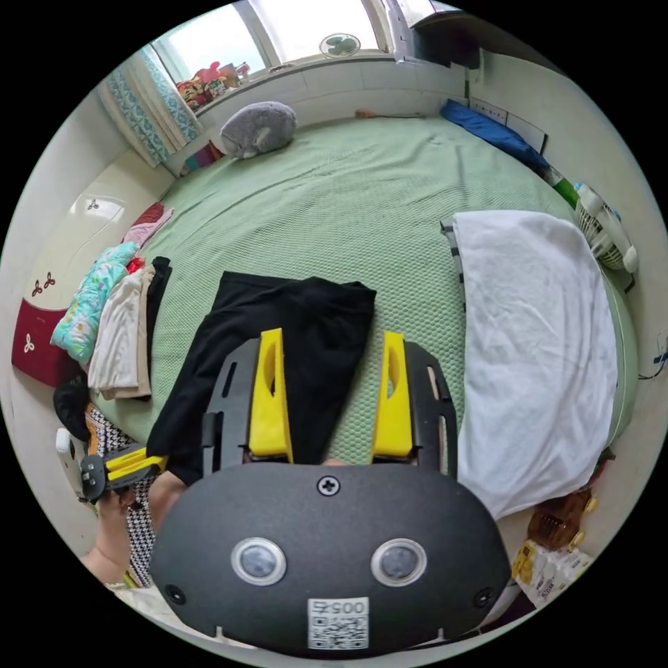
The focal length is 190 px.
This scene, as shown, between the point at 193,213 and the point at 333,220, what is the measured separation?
0.715 m

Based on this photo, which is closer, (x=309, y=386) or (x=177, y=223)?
(x=309, y=386)

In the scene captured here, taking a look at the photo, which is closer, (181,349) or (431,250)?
(431,250)

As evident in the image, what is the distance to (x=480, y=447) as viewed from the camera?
14.7cm

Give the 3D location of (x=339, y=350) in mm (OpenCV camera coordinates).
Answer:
(10, 17, 262)

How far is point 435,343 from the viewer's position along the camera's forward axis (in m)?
0.237

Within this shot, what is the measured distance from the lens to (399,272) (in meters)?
0.280

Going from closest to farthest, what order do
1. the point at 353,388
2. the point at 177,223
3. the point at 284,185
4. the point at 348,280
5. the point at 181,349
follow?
the point at 353,388 → the point at 348,280 → the point at 181,349 → the point at 284,185 → the point at 177,223

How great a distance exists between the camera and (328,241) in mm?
340

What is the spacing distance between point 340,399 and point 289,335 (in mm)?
120

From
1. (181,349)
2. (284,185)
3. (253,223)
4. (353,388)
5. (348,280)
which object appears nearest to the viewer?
(353,388)

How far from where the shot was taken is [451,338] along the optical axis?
233 mm

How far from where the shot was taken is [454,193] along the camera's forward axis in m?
0.318

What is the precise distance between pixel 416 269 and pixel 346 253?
120mm

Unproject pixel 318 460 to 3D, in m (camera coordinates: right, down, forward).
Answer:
(-0.018, 0.157, 0.219)

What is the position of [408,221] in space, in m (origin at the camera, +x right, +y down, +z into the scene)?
(0.142, -0.216, 0.312)

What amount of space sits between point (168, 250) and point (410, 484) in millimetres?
912

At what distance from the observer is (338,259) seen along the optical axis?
31.7 centimetres

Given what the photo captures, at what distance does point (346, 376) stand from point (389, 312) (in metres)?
0.108

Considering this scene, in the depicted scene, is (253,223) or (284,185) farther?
(284,185)

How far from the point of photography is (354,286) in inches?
11.23

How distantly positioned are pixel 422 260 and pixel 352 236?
0.133 meters

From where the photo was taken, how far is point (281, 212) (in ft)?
1.360
